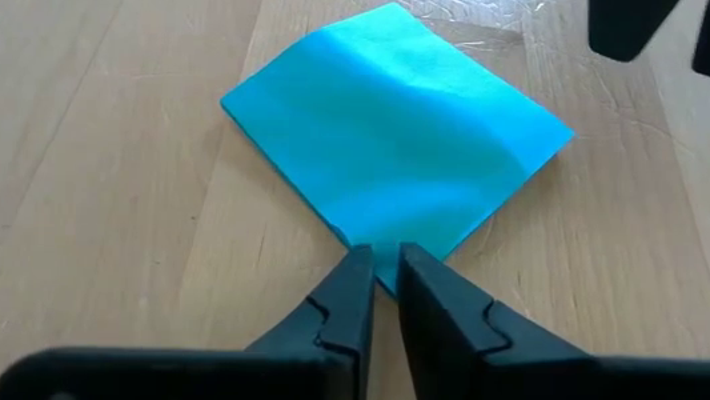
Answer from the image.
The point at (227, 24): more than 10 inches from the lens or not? no
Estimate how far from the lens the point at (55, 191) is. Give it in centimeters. 11.7
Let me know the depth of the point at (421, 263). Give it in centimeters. 9.4
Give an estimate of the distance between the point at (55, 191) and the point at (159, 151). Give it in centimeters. 3.0
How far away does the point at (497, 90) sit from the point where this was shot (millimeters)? 132
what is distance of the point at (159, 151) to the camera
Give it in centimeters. 12.6
